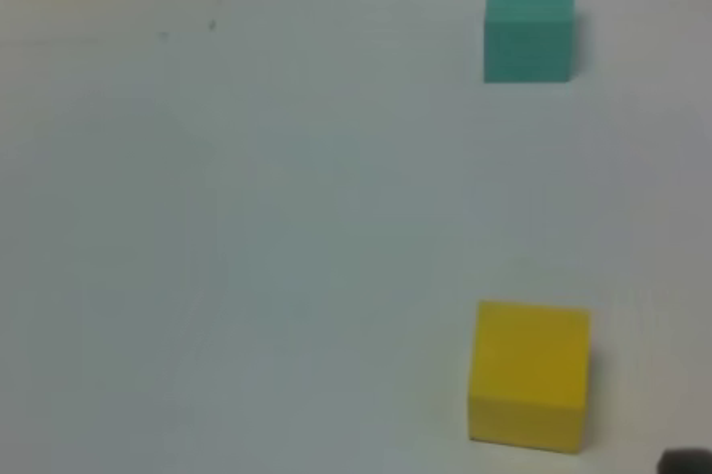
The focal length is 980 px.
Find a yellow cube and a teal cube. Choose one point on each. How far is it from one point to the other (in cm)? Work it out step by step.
Yellow cube: at (531, 363), depth ≈ 35.5 cm
Teal cube: at (531, 10), depth ≈ 45.4 cm
Gap across the image ≈ 15.6 cm
Depth gap = 45.4 - 35.5 = 9.9 cm
Straight-line distance = √(gap across the image² + depth gap²) = √(15.6² + 9.9²) = 18.5 cm
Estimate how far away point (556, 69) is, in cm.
47.3
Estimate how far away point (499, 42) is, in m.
0.464
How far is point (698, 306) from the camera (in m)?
0.397
